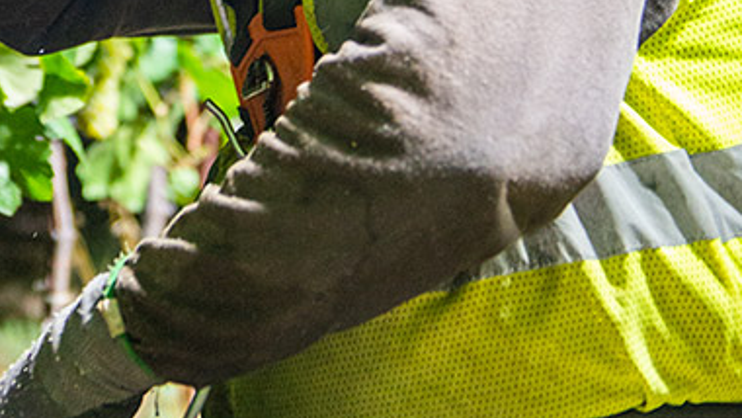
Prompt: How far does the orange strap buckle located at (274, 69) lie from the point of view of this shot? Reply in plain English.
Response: The z-distance from the camera to the orange strap buckle located at (274, 69) is 165.8 cm.

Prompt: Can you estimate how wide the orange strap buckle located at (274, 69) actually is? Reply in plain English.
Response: In reality, the orange strap buckle located at (274, 69) is 5.0 cm wide.

